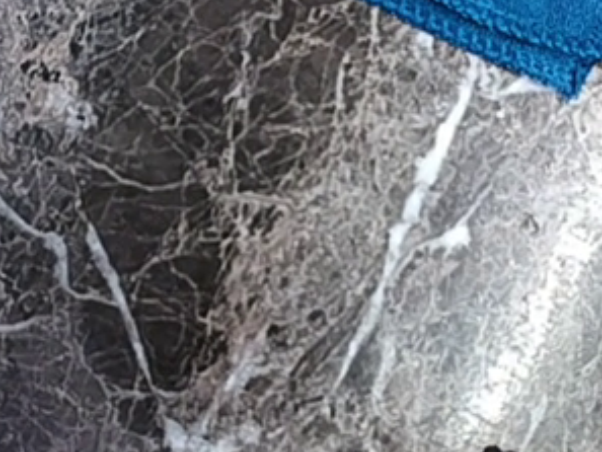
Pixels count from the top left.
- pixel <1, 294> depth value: 0.174 m
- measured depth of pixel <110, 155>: 0.173 m
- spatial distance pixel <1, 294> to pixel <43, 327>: 0.015 m
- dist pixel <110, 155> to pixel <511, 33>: 0.109 m
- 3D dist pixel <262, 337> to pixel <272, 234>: 0.027 m
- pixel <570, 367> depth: 0.181 m
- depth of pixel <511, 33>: 0.172 m
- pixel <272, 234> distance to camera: 0.176 m
